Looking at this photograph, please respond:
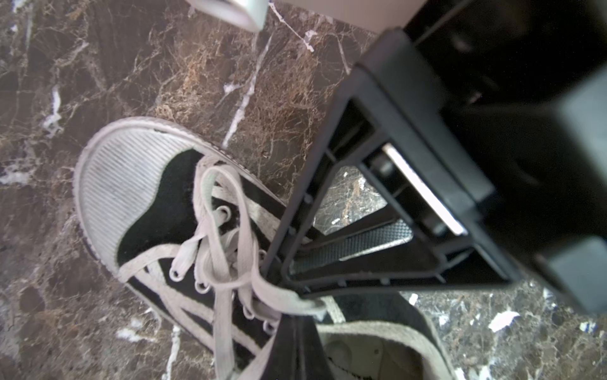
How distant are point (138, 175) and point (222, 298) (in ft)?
0.244

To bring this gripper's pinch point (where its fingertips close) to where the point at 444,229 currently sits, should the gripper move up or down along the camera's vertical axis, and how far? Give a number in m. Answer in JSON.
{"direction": "up", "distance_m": 0.041}

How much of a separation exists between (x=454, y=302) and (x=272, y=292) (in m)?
0.171

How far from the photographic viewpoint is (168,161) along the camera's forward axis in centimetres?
11.3

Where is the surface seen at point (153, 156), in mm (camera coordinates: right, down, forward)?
(-75, -16, 112)

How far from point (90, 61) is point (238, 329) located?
0.190 meters

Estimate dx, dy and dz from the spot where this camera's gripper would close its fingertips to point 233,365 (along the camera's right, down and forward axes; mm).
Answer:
(-29, 28, 9)

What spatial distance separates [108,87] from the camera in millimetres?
147

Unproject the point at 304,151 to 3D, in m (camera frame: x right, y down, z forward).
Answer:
(0.007, -0.027, 0.160)

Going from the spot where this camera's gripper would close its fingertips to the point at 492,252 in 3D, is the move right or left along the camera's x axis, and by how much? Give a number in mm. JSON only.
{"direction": "right", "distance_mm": 48}

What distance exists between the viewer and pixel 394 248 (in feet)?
0.241

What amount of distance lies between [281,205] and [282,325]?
5.7cm

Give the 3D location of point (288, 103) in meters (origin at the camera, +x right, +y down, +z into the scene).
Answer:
(-0.005, -0.060, 0.158)

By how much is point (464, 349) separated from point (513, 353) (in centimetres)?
4.6

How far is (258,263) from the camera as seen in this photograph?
101 millimetres

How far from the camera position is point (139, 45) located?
0.485ft

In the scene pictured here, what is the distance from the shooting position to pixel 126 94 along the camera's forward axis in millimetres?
148

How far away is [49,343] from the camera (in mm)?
147

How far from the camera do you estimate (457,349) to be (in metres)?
0.174

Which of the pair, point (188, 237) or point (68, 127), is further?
point (68, 127)

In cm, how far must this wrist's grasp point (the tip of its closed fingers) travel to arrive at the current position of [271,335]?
2.6

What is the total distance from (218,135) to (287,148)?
5.0cm

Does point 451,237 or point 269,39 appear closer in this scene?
point 451,237

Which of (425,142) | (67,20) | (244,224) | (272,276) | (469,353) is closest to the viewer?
(425,142)

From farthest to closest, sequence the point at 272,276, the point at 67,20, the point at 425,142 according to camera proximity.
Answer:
the point at 67,20 > the point at 272,276 > the point at 425,142

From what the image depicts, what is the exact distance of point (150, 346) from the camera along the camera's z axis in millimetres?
153

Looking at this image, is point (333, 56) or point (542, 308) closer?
point (333, 56)
